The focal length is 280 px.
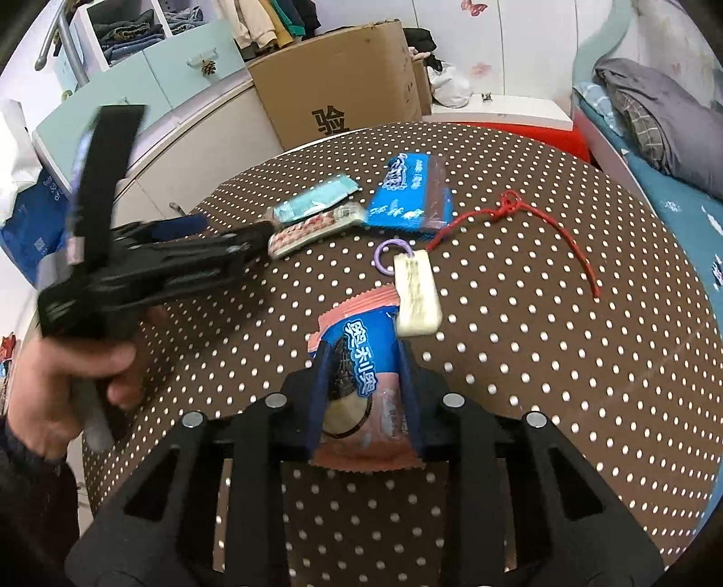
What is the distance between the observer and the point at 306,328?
5.98 inches

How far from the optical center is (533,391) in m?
0.100

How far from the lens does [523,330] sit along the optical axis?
0.396 feet

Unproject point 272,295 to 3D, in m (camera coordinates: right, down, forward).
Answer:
(-0.059, 0.011, 0.173)

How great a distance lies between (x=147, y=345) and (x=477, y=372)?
0.243 meters

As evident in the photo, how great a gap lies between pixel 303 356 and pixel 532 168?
0.739 feet

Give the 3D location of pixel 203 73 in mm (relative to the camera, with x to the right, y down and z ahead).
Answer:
(-512, -655, 593)

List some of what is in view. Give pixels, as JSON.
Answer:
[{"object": "purple ring", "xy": [377, 260]}, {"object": "red string", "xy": [506, 208]}]

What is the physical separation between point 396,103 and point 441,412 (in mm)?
821

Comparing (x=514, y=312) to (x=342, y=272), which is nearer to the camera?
(x=514, y=312)

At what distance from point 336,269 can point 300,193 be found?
107 millimetres

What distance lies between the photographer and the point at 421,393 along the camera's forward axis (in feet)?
0.263

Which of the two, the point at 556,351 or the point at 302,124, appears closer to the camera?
the point at 556,351

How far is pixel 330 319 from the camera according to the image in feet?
0.428

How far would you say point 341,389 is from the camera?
99 mm

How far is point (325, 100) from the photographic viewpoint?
711mm

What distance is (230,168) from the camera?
715mm

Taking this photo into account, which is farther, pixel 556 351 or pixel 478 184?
pixel 478 184
